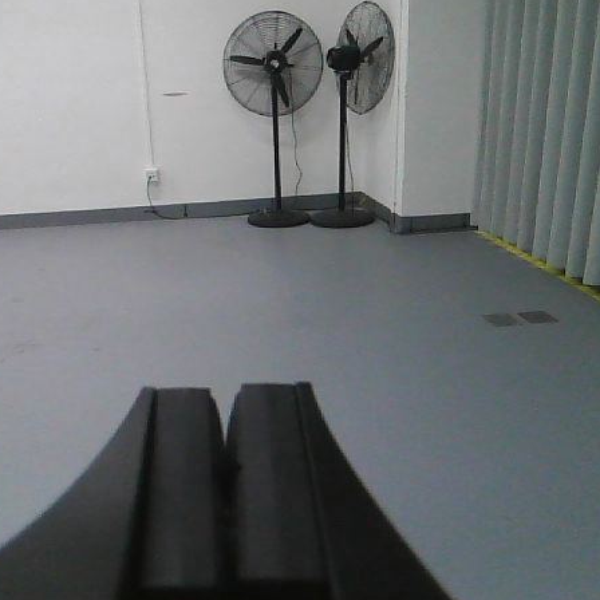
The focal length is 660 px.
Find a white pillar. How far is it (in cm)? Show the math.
Location: (442, 91)
Endpoints: (399, 93), (478, 93)
Apparent span = 478 - 399 = 79 px
Actual span: about 41.2 cm
Depth = focal length * actual span / apparent span = 660 * 41.2 / 79 = 344.2 cm
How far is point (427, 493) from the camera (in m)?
1.57
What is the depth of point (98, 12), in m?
3.98
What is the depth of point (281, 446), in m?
0.10
